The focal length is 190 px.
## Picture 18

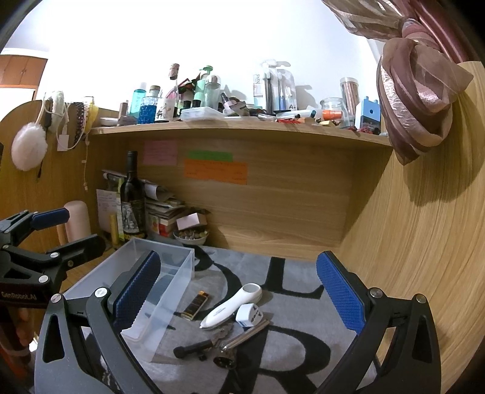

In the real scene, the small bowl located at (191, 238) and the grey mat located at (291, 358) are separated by 0.408 meters, point to point.
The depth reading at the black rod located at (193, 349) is 0.201 meters.
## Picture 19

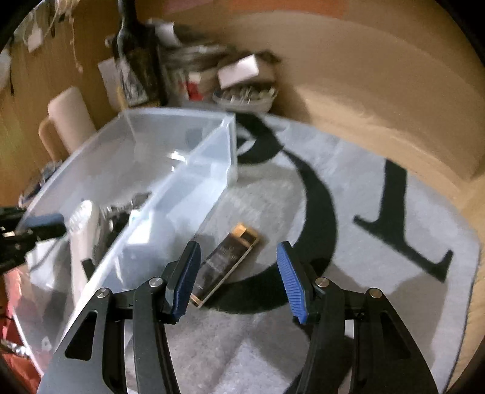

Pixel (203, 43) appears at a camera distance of 0.254 meters.
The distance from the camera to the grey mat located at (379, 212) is 0.167 meters.
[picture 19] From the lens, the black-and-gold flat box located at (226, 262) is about 0.141 meters away.
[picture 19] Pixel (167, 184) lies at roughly 0.107 meters from the camera.
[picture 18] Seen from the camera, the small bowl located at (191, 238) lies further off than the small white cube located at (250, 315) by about 0.249 meters.
